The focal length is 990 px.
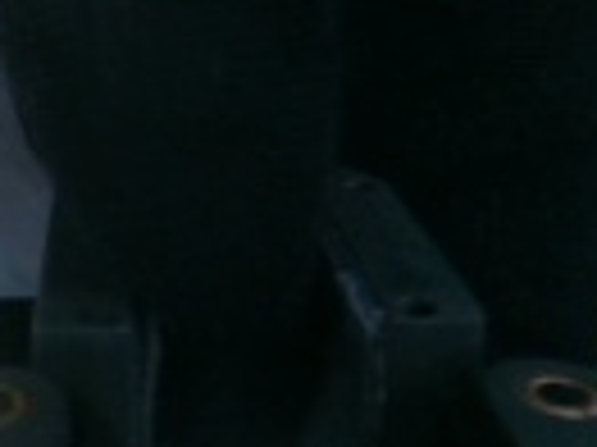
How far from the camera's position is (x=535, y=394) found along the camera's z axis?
75mm

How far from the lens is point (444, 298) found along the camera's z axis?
0.08 m

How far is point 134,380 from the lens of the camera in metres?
0.08

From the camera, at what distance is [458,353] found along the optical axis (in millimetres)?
78
